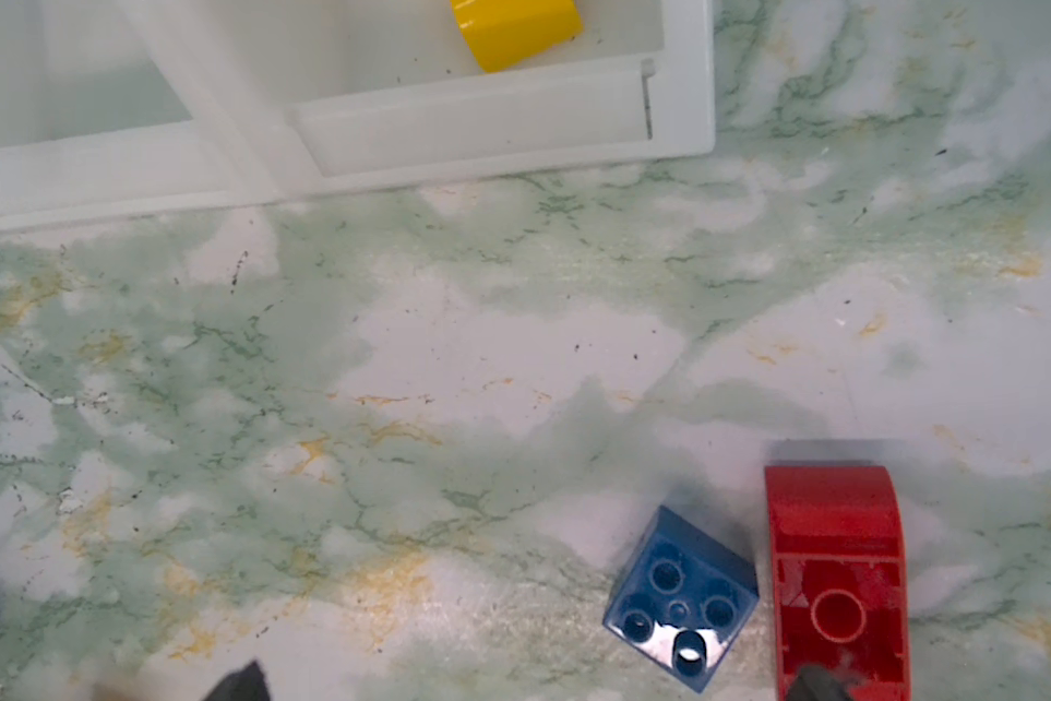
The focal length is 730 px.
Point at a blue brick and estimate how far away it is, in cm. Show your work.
Position in the image: (681, 597)
Endpoints: (643, 655), (720, 542)
Size in the image = sqrt((720 - 643)**2 + (655 - 542)**2) = 137 px
True size ~ 3.6 cm
Depth = focal length * true size / size in the image = 730 * 3.6 / 137 = 19.2 cm
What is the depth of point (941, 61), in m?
0.19
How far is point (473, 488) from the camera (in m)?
0.23
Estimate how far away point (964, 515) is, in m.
0.20
